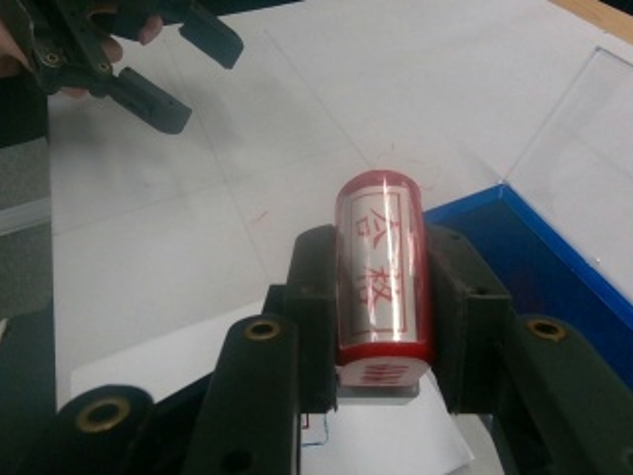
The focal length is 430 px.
Determine whether the spot at pixel <313, 355> or the spot at pixel <319, 74> is closer to the camera. Answer: the spot at pixel <313, 355>
I'm trying to tell which is farther from the camera, the red cylindrical stamp or the spot at pixel <353, 153>. If it isn't there, say "unknown". Answer: the spot at pixel <353, 153>
